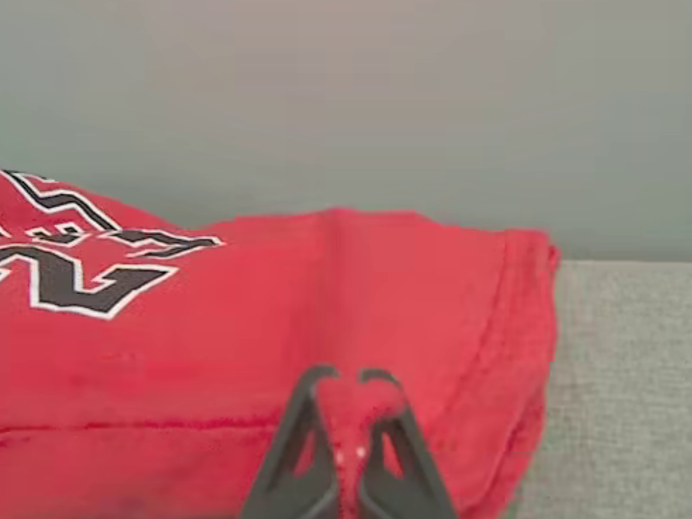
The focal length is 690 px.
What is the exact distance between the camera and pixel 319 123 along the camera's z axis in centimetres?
39.0

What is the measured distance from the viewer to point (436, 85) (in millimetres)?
356

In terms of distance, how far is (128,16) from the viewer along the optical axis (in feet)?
1.24

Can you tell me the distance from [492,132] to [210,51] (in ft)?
0.51

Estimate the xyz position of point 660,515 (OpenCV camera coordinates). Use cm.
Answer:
(7.9, 6.4, 16.9)

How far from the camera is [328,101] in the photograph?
1.248 feet

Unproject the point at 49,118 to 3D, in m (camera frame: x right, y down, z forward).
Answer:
(-0.185, -0.088, 0.435)

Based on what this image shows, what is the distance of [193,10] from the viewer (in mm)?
367

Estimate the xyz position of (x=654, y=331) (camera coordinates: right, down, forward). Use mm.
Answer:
(97, 23, 218)

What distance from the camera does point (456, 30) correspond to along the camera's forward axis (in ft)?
1.09

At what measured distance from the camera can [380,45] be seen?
350 mm

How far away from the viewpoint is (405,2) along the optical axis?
33.2 centimetres

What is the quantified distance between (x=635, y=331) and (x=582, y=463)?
5.5 centimetres

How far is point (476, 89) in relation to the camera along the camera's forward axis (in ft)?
1.15
